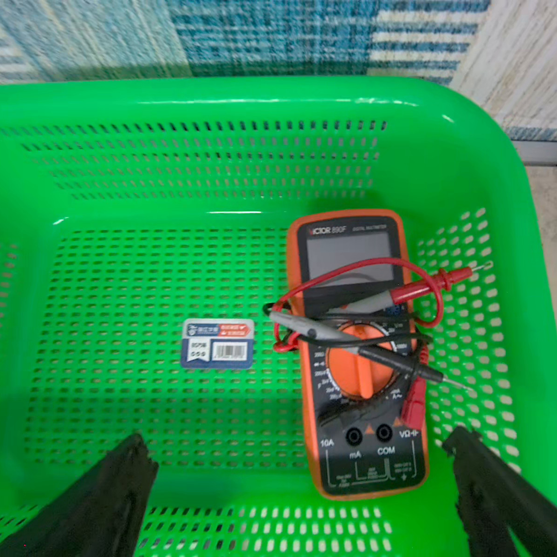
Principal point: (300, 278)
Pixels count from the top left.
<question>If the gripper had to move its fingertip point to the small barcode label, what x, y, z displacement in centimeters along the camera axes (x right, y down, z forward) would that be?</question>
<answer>(-6.2, 0.1, 14.5)</answer>
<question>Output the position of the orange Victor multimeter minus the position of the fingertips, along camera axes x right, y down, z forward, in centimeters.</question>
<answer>(3.8, 1.0, 9.8)</answer>
